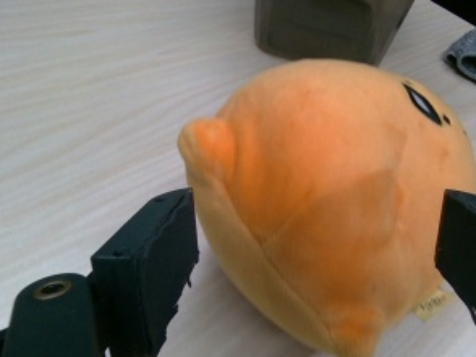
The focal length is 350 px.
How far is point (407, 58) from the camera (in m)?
0.39
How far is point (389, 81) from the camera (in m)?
0.15
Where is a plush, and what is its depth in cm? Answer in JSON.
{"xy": [327, 155], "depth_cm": 12.1}
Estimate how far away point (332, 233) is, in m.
0.12
